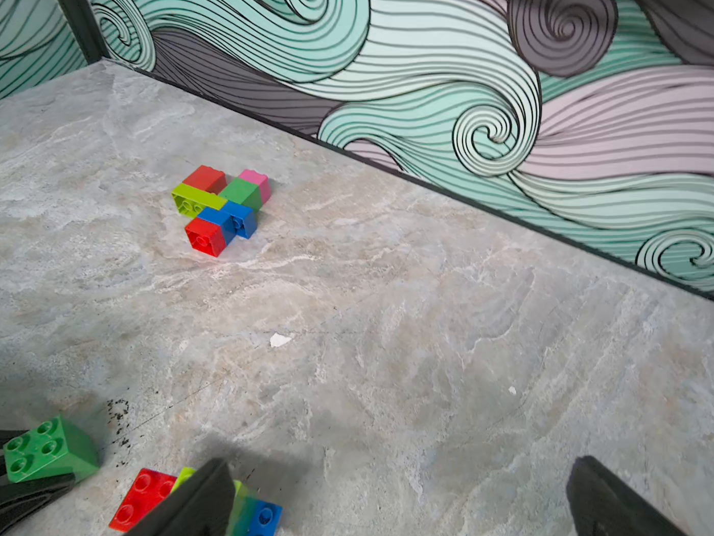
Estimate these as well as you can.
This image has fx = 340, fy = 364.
- end effector line-up move for the pink brick at (x=249, y=176): Left by 192 millimetres, up by 1 millimetre
- range to the green brick at (x=54, y=448) from gripper tips: 284 millimetres
- claw tip to the lime brick at (x=191, y=199) distance: 423 millimetres
- the pink brick at (x=249, y=176) camera depth: 451 millimetres
